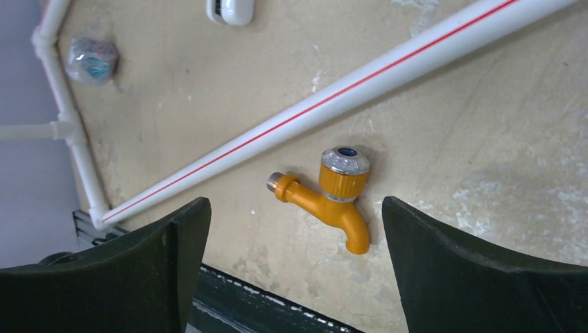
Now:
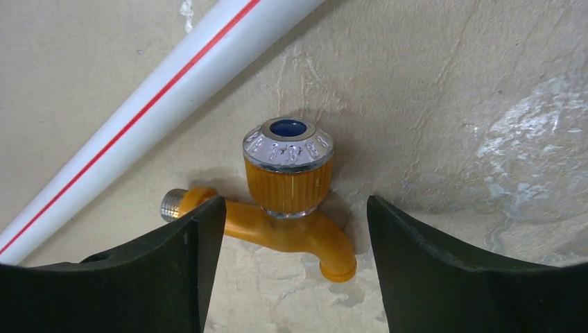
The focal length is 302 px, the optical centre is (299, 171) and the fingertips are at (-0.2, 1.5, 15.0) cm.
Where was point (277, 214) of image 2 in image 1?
[329, 196]
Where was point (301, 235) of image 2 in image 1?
[339, 215]
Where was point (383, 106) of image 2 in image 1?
[404, 155]
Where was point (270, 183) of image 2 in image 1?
[329, 176]
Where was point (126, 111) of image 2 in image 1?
[270, 123]
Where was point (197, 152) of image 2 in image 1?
[296, 156]
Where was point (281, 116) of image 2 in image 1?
[347, 146]
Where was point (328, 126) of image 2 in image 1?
[372, 158]
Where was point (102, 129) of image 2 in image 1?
[254, 129]
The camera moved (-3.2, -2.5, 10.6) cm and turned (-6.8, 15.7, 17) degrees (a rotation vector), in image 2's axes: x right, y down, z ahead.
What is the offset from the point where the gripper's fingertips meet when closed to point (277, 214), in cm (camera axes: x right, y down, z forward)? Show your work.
In image 1: (329, 196)
Lens distortion: small
Without the rotation = (329, 196) rotated by (6.8, -15.7, -17) degrees = (247, 163)
Disparity in y = 163 - 214 = -51 px
Pixels from centre = 163 - 171 = -8 px
Depth = (focal length * move down - pixels from centre * move ahead) / disparity = (302 * (-2.5) - (-8) * 10.6) / (-51) = (-755 - (-84.8)) / (-51) = -670.2 / (-51) = 13.1 cm
Right of the camera = (x - centre x) * depth / focal length = (277 - 299) * 13.1 / 302 = -1.0 cm
Down from the camera = (y - centre y) * depth / focal length = (214 - 171) * 13.1 / 302 = 1.9 cm
From the fingertips = (right, down, depth) - fingertips = (-1.0, 1.9, 13.1) - (-0.2, 1.5, 15.0) = (-0.8, 0.4, -1.9) cm
Would the fingertips close on that exact spot? maybe
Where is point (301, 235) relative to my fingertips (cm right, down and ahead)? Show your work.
In image 1: (339, 215)
Lens distortion: small
Without the rotation = (339, 215) rotated by (6.8, -15.7, -17) degrees = (263, 178)
Disparity in y = 178 - 235 = -57 px
Pixels from centre = 178 - 171 = 7 px
Depth = (focal length * move down - pixels from centre * move ahead) / disparity = (302 * (-2.5) - 7 * 10.6) / (-57) = (-755 - 74.2) / (-57) = -829.2 / (-57) = 14.5 cm
Right of the camera = (x - centre x) * depth / focal length = (301 - 299) * 14.5 / 302 = 0.1 cm
Down from the camera = (y - centre y) * depth / focal length = (235 - 171) * 14.5 / 302 = 3.1 cm
From the fingertips = (right, down, depth) - fingertips = (0.1, 3.1, 14.5) - (-0.2, 1.5, 15.0) = (0.3, 1.6, -0.5) cm
Would the fingertips close on that exact spot? yes
